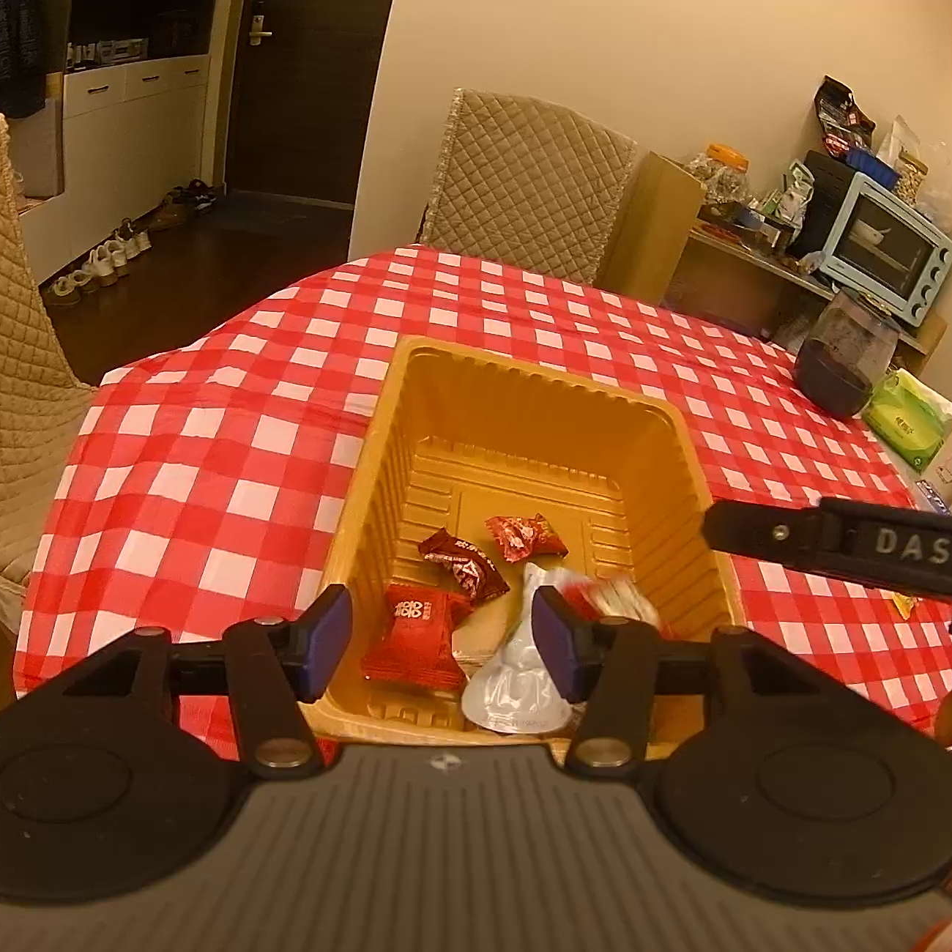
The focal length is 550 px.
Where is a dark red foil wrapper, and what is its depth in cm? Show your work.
Position in the image: (463, 568)
Endpoints: (431, 535), (497, 597)
Size in the image = √((497 - 431)² + (597 - 535)²) = 91 px
True size ≈ 5.3 cm
Distance from the camera = focal length × true size / size in the image = 550 × 5.3 / 91 = 32.0 cm
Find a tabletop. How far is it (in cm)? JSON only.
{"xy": [225, 440], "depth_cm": 35.2}
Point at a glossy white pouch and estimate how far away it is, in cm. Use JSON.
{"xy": [518, 689], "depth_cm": 24.0}
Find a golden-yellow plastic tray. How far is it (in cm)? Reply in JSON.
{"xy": [536, 381], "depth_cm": 37.9}
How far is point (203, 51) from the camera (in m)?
2.116
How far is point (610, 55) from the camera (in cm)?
106.0
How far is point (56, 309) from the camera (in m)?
1.693
